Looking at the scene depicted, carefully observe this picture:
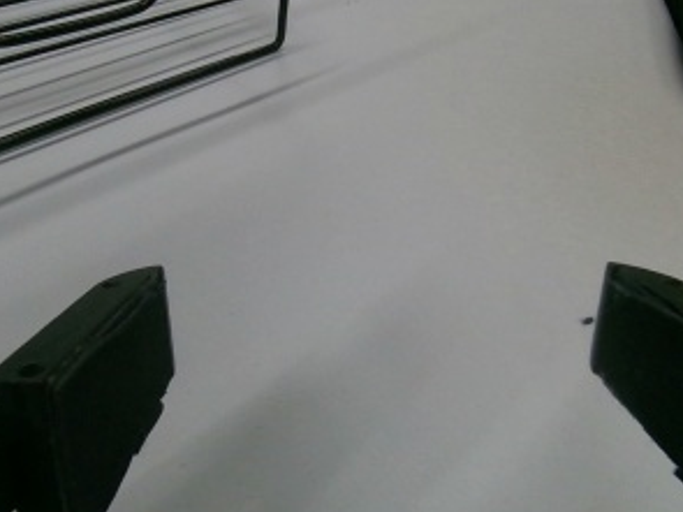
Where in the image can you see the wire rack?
(59, 52)

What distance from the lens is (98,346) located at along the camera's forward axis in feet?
0.224

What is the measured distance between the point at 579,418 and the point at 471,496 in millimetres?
43

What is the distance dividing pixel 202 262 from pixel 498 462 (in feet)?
0.357

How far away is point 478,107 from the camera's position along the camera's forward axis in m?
0.239

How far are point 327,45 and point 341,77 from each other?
2.9 cm

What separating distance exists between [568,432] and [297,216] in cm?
11.2

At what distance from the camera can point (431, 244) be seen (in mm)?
184

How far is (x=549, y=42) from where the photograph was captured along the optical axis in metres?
0.285

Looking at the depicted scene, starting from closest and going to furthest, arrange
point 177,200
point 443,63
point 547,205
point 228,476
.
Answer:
1. point 228,476
2. point 177,200
3. point 547,205
4. point 443,63

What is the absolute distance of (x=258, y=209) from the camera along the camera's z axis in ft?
0.604

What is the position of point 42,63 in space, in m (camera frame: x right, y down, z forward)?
(-0.133, -0.086, 0.220)

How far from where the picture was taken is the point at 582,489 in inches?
5.39

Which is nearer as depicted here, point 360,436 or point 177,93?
point 360,436

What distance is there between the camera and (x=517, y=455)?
5.53 inches

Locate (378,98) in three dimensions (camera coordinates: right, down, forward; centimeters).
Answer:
(1.7, -7.3, 23.4)

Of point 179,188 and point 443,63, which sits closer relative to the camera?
point 179,188

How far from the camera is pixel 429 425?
0.143 m
